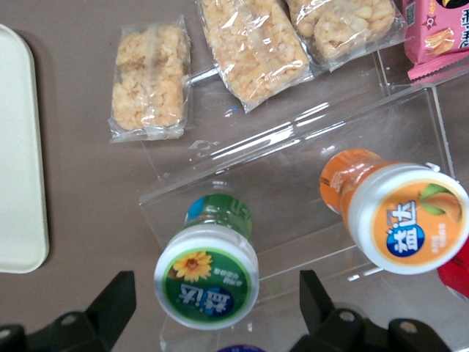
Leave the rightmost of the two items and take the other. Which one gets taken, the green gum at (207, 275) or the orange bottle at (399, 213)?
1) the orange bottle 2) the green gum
2) the green gum
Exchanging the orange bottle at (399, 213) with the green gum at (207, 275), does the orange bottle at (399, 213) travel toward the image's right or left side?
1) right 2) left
2) left
